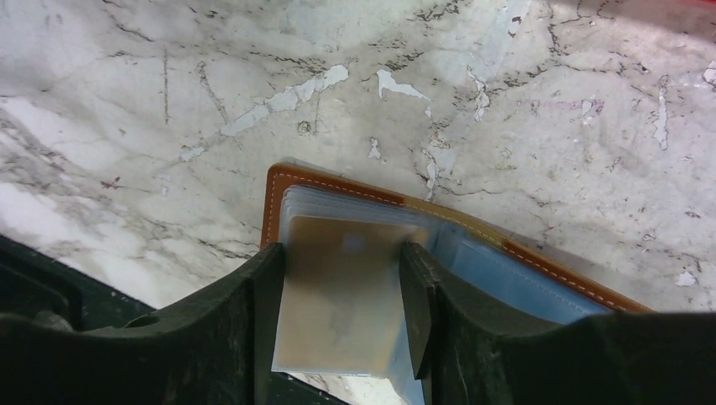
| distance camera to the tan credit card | 15.9 cm |
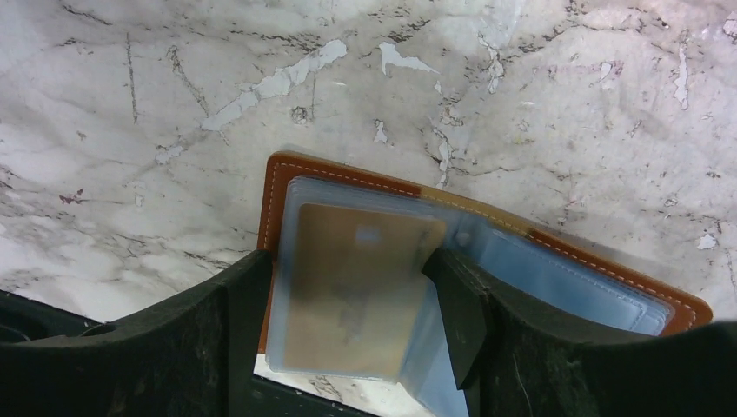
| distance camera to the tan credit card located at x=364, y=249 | 14.7 cm |
